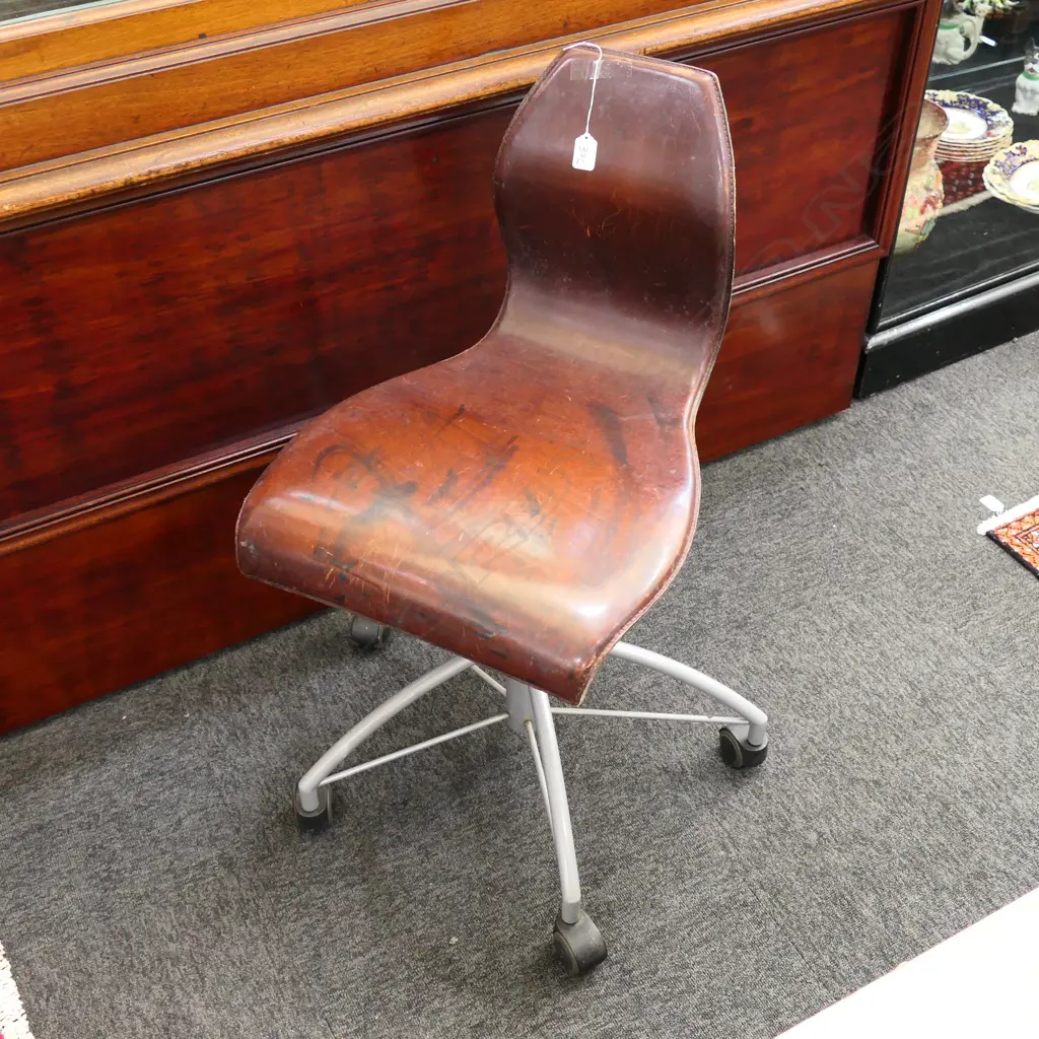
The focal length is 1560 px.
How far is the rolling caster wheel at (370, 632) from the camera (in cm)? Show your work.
Opposite edges: (349, 634), (391, 634)
True size ≈ 5.4 cm
Size in pixels = 391 - 349 = 42 px
Depth = focal length · true size / size in pixels = 1560 · 5.4 / 42 = 200.6 cm
